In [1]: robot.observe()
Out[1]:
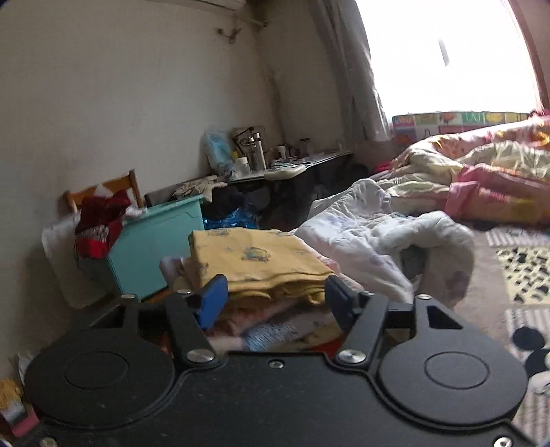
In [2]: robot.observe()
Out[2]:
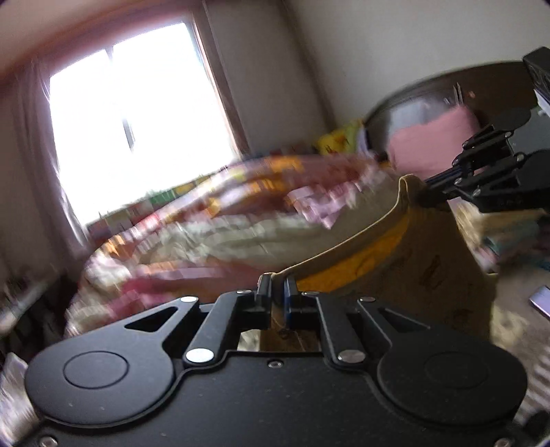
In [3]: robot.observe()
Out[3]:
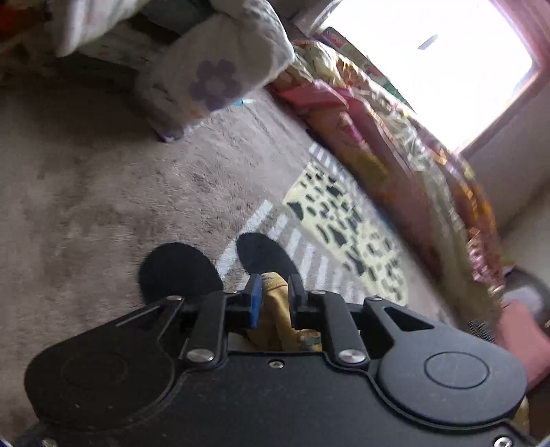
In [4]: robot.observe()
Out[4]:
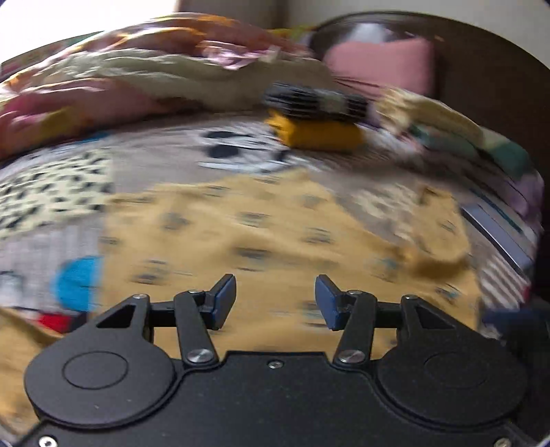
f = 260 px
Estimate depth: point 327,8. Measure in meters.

1.169 m

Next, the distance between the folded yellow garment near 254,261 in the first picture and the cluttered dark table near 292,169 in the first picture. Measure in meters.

0.999 m

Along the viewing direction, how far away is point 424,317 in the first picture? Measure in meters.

0.073 m

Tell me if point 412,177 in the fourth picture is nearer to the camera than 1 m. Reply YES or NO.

YES

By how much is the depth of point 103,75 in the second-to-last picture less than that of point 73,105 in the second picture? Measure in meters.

1.093 m

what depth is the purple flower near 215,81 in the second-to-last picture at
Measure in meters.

0.221 m

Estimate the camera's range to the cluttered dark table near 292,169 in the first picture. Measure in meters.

1.222 m

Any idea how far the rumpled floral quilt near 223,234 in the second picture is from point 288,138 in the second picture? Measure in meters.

1.233 m

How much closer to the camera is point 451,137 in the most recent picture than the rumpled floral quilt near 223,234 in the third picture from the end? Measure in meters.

0.433 m

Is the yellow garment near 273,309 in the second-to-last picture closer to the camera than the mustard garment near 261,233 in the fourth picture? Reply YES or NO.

YES

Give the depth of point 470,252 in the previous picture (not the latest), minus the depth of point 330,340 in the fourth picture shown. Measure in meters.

0.527 m

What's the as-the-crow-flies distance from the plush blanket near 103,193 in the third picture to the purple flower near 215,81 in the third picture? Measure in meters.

0.151 m

